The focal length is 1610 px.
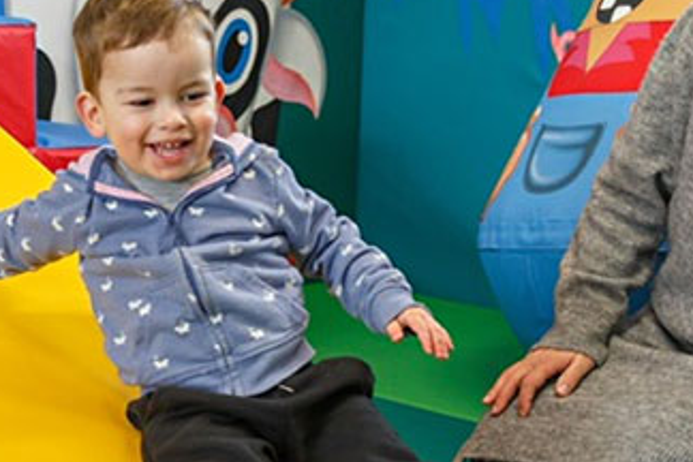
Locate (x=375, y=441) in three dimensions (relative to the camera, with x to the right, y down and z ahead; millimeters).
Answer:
(33, 237, 1823)

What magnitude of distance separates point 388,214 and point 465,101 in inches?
15.5

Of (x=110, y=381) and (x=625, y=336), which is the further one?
(x=625, y=336)

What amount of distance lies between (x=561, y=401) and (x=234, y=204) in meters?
0.66

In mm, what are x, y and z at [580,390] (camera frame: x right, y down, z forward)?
(334, 228, 2289)

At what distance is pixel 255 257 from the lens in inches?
74.2

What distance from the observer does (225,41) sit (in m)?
3.86

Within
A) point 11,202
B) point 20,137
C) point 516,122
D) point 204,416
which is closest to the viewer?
point 204,416

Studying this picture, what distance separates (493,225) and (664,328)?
63 centimetres

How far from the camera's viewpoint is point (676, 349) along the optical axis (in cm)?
235

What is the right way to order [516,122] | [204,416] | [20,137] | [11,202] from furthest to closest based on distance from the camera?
[516,122] > [20,137] > [11,202] > [204,416]

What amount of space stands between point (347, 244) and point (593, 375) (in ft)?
1.90

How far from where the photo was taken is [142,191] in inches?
73.1

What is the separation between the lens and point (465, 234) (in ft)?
13.1

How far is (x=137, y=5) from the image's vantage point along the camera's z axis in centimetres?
180

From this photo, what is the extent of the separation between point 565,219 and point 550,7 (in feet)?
3.58

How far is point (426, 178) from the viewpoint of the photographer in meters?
4.11

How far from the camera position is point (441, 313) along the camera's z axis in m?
3.86

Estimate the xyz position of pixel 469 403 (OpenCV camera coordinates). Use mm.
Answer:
(228, 319, 2984)

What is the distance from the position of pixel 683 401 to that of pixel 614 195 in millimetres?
346

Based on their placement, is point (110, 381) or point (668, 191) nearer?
point (110, 381)

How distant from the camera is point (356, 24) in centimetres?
421
